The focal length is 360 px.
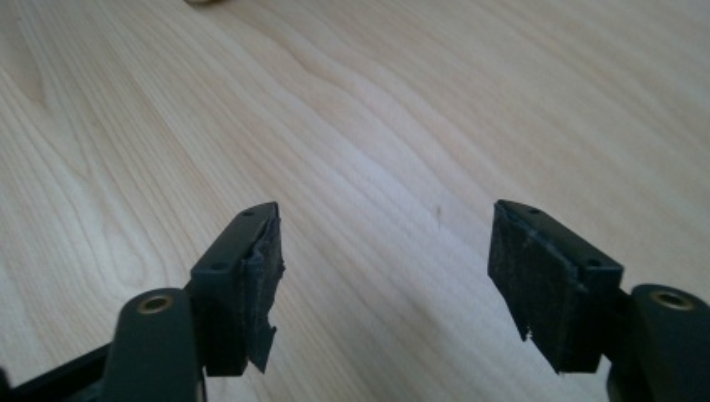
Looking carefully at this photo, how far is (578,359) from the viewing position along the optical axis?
0.070 meters

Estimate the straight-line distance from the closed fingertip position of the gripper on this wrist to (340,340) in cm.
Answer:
4.5

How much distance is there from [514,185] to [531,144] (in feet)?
0.081

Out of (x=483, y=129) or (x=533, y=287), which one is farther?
(x=483, y=129)

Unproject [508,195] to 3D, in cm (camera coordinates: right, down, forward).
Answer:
(6.7, -0.3, 15.7)

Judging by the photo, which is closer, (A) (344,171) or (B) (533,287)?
(B) (533,287)

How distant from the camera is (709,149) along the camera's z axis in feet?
0.569

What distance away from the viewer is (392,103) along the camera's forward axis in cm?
17.4

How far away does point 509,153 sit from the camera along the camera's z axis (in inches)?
6.54

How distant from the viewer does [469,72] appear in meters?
0.186

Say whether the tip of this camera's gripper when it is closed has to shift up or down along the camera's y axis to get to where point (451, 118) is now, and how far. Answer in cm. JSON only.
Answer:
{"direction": "up", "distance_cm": 4.8}

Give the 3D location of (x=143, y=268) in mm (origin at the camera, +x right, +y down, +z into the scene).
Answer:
(-78, 25, 134)

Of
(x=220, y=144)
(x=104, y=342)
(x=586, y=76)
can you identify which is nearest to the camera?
(x=104, y=342)

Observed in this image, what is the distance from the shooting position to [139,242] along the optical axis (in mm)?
138

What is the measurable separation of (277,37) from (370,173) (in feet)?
0.306

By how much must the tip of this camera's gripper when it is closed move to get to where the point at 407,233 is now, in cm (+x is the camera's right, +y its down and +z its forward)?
(1.3, 0.4, 3.3)

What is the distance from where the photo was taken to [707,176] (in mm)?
167

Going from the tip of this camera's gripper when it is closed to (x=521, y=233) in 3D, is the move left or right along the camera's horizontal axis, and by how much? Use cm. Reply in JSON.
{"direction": "right", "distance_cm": 3.0}

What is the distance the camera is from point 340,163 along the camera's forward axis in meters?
0.158

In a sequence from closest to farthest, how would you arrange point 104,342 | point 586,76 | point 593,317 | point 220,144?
point 593,317 → point 104,342 → point 220,144 → point 586,76

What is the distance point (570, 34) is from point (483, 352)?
181 mm

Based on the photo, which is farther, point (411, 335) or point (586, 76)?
point (586, 76)

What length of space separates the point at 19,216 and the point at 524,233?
0.588ft

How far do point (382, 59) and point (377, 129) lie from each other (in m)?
0.045

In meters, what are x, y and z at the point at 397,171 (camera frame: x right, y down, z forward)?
(0.019, -0.013, 0.158)

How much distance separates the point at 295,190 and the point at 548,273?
102 mm

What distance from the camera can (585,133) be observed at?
0.174 meters
